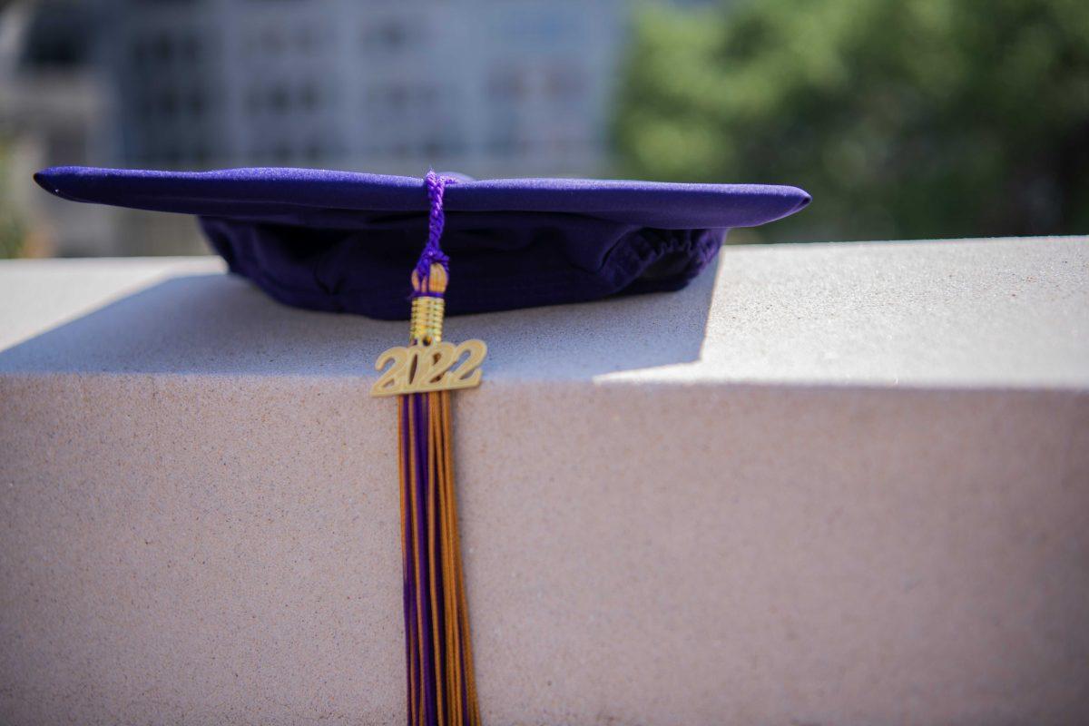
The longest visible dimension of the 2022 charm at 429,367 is 0.04 meters.
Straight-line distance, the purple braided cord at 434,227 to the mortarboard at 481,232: 0.03 meters.
